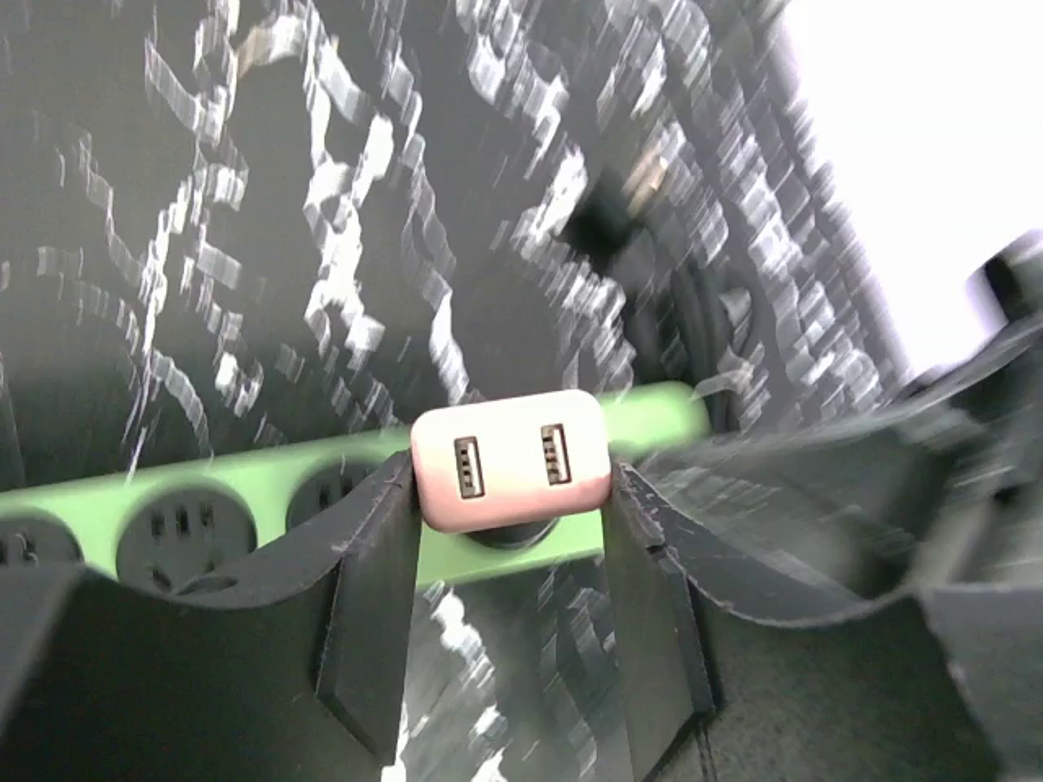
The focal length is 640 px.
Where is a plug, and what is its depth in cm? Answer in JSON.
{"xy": [523, 460], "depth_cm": 12.9}
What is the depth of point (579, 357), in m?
0.323
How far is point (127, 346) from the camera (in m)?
0.231
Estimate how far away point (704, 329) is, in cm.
37.0
